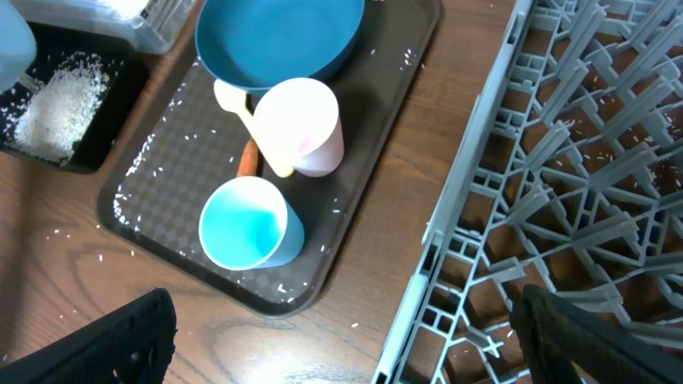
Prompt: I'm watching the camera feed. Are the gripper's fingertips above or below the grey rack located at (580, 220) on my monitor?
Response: Below

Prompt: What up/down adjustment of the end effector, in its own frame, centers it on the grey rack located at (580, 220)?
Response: Down by 0.072 meters

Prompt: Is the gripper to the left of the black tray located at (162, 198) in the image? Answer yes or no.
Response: No

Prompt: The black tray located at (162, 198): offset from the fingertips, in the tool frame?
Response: Left by 0.206 meters, down by 0.104 meters and forward by 0.287 meters

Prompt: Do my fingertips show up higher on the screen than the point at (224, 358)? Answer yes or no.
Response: Yes

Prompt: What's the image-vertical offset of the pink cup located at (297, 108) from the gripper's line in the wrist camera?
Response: Up by 0.005 meters

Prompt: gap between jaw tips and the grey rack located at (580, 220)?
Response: About 0.283 meters

